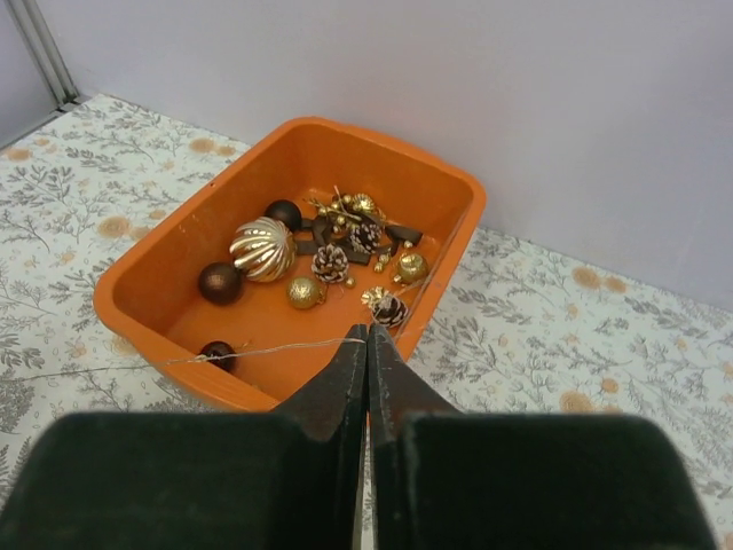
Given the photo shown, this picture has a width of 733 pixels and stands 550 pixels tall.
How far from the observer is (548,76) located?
0.481 metres

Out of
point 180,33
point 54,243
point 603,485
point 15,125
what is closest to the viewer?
point 603,485

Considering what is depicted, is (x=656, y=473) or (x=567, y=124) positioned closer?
(x=656, y=473)

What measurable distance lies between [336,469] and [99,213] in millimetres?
669

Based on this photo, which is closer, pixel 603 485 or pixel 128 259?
pixel 603 485

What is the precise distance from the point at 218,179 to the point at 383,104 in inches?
9.16

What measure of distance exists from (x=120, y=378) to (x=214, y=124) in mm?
442

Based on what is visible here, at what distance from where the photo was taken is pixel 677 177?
50.6cm

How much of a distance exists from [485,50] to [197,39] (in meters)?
0.397

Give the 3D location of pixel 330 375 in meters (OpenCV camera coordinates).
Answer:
(-0.009, 0.021, 0.099)

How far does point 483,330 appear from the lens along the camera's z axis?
0.546 m

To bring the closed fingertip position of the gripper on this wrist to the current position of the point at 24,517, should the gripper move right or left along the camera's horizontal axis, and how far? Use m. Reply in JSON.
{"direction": "left", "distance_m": 0.021}

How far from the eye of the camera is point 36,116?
0.763 m

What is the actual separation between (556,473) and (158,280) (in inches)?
19.05

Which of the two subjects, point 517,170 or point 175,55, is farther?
point 175,55

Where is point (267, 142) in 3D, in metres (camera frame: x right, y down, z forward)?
(-0.129, -0.171, 0.559)

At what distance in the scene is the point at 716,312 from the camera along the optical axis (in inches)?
23.76

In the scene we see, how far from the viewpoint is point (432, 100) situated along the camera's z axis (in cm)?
55.3

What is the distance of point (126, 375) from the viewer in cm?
46.3

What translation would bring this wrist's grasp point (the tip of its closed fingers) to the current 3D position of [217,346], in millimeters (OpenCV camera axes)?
(-154, 48, 304)

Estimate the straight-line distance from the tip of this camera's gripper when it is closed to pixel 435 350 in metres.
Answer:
0.385

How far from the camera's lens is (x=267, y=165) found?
1.849ft

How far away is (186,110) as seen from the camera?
72.6cm

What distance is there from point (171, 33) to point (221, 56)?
8.2 cm

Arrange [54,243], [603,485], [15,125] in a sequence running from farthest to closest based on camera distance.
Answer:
[15,125]
[54,243]
[603,485]

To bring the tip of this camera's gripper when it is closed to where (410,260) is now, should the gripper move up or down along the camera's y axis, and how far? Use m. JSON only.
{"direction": "up", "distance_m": 0.043}

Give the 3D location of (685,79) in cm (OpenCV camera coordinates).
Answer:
(30.9, -19.7, 43.6)
